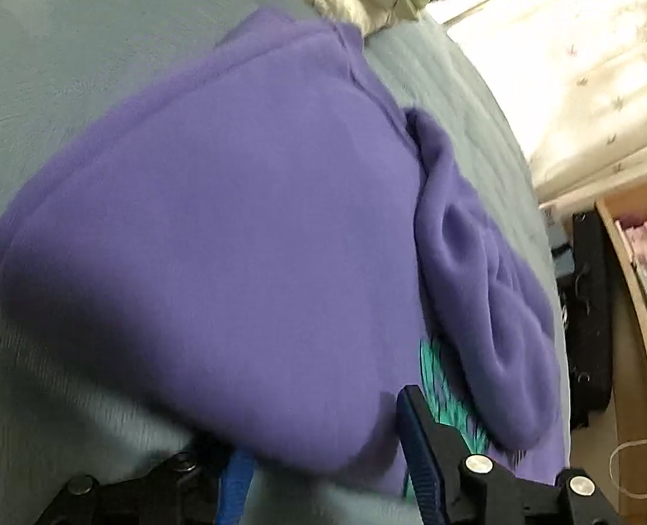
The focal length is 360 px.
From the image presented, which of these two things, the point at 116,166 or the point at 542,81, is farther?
the point at 542,81

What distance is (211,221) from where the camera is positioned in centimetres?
9.2

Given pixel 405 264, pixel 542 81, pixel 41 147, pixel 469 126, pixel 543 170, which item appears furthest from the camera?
pixel 543 170

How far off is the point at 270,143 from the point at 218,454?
101 millimetres

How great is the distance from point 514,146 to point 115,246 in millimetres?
1208

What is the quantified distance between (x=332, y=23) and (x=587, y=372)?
1.166 m

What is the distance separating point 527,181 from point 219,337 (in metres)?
1.136

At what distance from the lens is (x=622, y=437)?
0.800m

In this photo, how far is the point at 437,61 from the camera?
0.627m

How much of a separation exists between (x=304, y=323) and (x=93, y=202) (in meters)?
0.067

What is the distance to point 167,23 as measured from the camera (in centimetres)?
15.2

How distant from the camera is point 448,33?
1.105 m

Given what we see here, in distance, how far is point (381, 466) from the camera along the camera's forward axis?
0.115 m

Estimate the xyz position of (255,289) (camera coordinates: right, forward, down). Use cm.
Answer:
(-1.8, 9.5, 0.7)

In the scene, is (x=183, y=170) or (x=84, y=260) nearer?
(x=84, y=260)

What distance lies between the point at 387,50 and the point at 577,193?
1316 millimetres

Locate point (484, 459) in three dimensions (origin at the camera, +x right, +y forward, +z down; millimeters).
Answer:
(40, 72, 47)

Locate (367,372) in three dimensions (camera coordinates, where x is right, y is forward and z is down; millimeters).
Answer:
(15, 119, 38)

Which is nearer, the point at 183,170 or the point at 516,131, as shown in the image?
the point at 183,170

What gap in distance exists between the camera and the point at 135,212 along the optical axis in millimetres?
74

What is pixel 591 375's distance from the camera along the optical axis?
0.855 m

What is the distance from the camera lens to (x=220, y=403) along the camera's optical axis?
77 mm

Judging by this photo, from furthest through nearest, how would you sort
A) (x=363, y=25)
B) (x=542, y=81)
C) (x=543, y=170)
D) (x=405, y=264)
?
(x=543, y=170), (x=542, y=81), (x=363, y=25), (x=405, y=264)
